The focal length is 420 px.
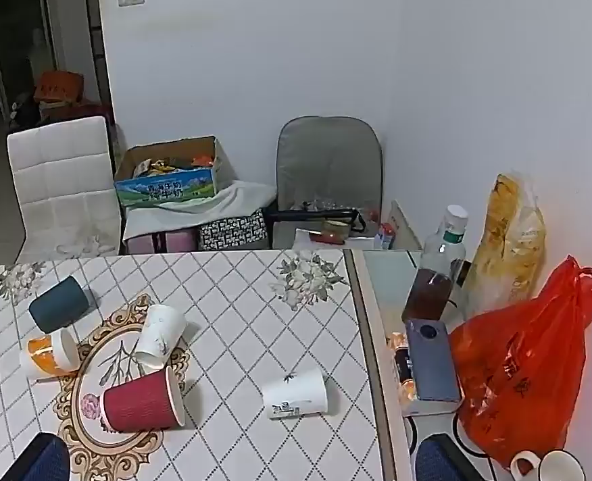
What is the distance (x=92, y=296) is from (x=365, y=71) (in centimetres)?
115.4

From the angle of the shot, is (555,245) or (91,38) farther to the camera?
(91,38)

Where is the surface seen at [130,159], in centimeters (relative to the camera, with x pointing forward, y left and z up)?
(143.4, 59.3, 31.5)

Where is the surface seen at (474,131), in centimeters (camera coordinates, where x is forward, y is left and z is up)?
(89.8, -41.9, 26.8)

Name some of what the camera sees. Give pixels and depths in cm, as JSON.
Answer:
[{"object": "yellow bag", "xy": [508, 243], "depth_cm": 60.8}, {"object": "orange-and-white cup", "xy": [51, 353], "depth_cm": 55.1}, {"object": "dark teal cup", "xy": [61, 302], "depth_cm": 65.9}, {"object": "bottle", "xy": [434, 273], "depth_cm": 69.0}, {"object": "orange plastic bag", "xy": [526, 361], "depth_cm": 49.4}, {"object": "phone", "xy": [432, 359], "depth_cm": 60.4}]

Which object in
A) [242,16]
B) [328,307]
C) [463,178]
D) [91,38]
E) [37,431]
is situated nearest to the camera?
[37,431]

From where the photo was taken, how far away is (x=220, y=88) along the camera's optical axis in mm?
1394

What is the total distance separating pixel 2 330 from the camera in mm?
654

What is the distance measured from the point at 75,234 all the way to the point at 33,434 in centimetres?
104.4

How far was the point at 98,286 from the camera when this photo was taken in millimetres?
771

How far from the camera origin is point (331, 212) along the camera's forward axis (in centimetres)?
148.9

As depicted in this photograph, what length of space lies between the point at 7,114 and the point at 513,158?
463.2 centimetres

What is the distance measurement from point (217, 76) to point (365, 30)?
532mm

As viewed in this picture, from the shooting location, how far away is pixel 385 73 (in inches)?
54.68

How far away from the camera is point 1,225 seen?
218.6 cm

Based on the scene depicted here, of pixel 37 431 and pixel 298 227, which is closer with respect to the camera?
pixel 37 431

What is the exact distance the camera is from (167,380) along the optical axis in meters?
0.52

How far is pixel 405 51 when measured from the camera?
1.26 metres
